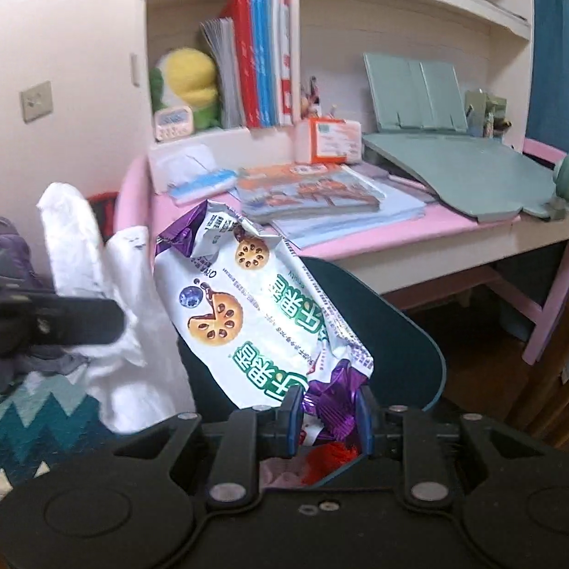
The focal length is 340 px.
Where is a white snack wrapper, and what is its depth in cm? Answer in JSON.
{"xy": [244, 302], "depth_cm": 18.7}
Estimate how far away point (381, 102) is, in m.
0.690
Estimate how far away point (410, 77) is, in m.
0.703
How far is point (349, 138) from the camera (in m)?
0.611
